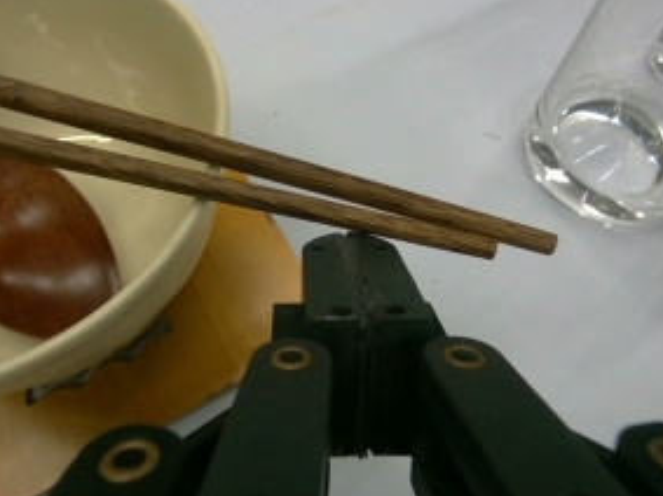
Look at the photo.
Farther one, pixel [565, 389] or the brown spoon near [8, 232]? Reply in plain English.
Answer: My answer is pixel [565, 389].
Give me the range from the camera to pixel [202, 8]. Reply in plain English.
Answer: It's 22.2 cm away.
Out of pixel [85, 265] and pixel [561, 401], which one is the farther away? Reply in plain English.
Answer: Probably pixel [561, 401].
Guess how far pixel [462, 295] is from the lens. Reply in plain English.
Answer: Maybe 17.7 cm.
